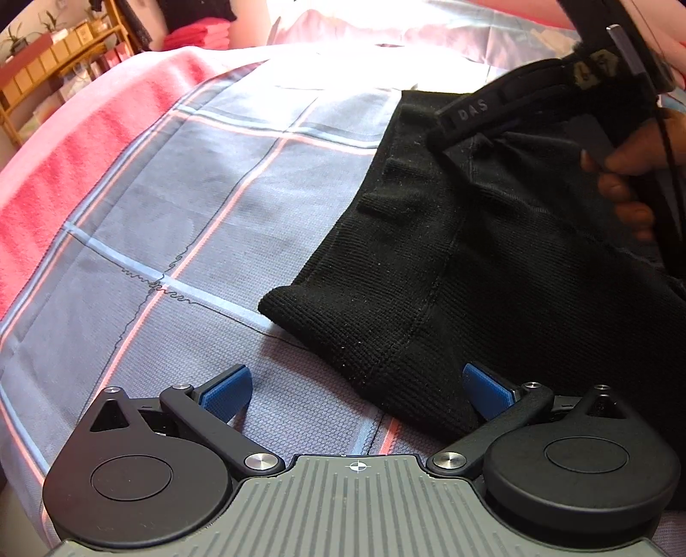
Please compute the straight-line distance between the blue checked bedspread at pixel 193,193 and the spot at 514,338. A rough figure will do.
About 24 cm.
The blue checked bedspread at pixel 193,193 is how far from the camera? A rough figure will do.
About 22 cm.
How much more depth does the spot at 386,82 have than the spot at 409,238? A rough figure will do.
About 10 cm.
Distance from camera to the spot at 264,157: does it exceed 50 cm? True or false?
False.
